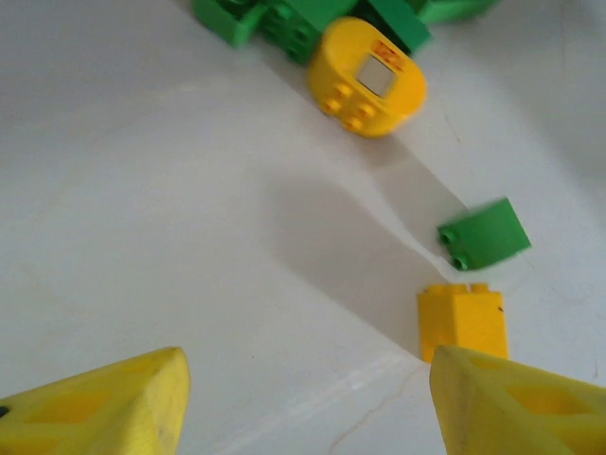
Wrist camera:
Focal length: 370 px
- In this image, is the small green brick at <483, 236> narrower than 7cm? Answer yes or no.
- Yes
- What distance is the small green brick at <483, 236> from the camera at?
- The distance between the lens and the small green brick at <483, 236> is 20.8cm.
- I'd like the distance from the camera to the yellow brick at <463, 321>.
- The distance between the lens and the yellow brick at <463, 321> is 18.6cm.
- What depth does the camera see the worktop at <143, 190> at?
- The worktop at <143, 190> is at a depth of 18.0cm.
